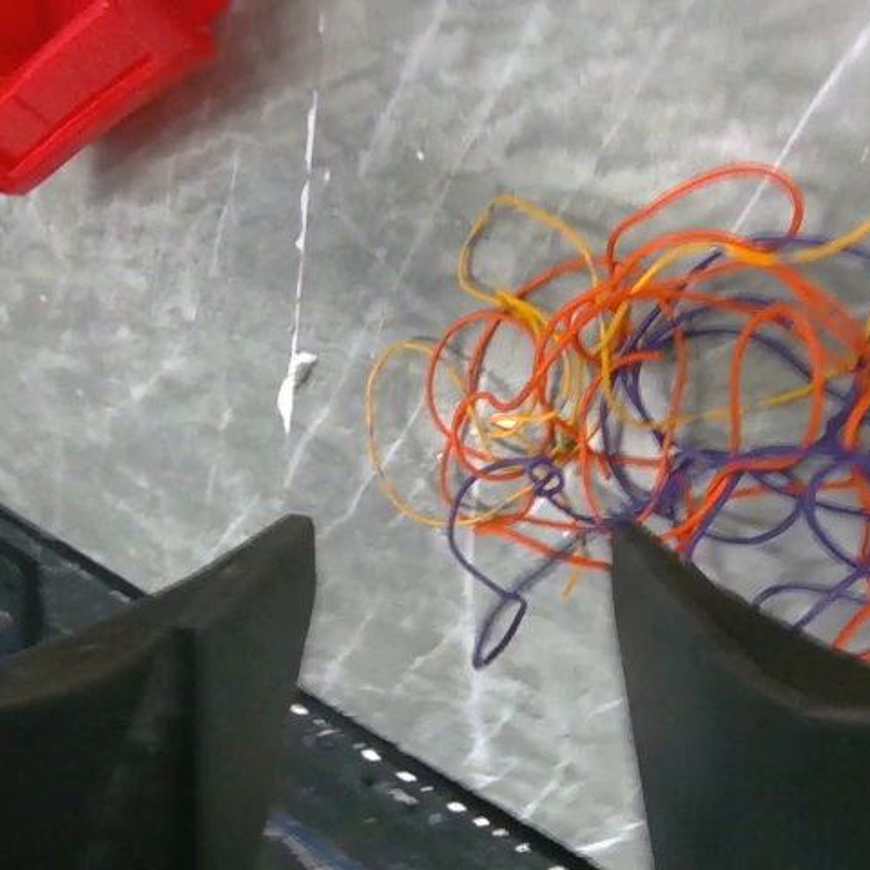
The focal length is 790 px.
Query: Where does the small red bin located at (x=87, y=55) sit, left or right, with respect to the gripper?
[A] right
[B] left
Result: B
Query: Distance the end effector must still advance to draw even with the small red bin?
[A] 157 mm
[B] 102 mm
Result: A
